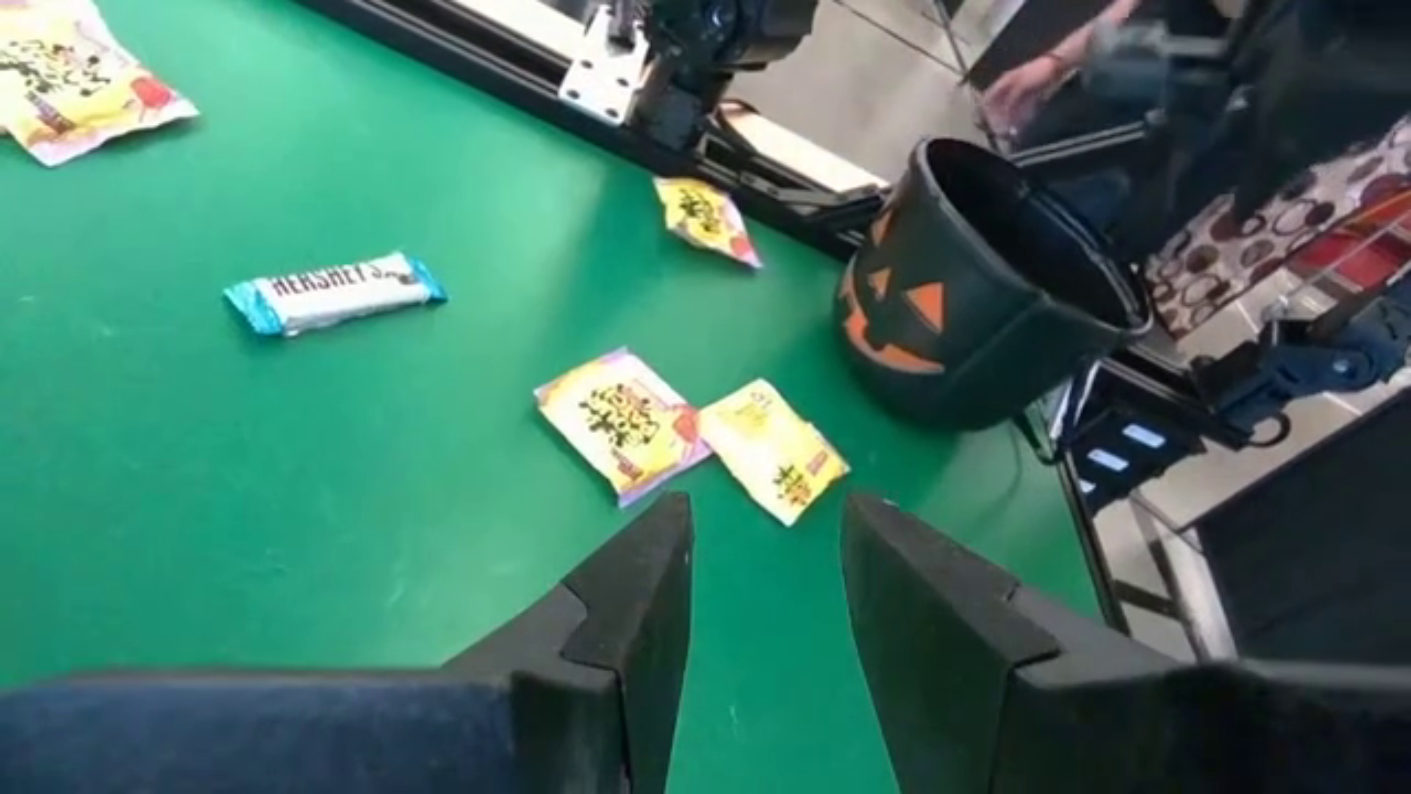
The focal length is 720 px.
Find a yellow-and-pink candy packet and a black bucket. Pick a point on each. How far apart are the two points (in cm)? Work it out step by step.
Yellow-and-pink candy packet: pixel (609, 404), depth: about 37.1 cm
Black bucket: pixel (993, 298), depth: about 38.8 cm
Gap in the image plane: about 21.4 cm
Depth gap = 38.8 - 37.1 = 1.7 cm
Straight-line distance = sqrt(gap in the image plane^2 + depth gap^2) = sqrt(21.4^2 + 1.7^2) = 21.5 cm
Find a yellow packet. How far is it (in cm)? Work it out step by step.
Pixel: (781, 459)
Opposite edges: (723, 399), (816, 497)
Apparent size = sqrt((816 - 723)^2 + (497 - 399)^2) = 135 px
Real size: about 7.6 cm
Depth = focal length * real size / apparent size = 720 * 7.6 / 135 = 40.5 cm
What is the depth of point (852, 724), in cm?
32.7
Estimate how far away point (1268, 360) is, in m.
0.654
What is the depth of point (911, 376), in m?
0.446
